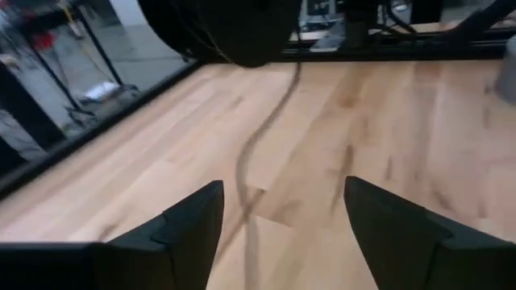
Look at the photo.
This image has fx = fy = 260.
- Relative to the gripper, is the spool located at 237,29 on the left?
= Yes
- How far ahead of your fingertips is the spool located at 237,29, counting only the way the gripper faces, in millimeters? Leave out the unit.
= 12
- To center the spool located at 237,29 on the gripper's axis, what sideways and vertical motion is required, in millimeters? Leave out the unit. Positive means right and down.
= (-19, -64)
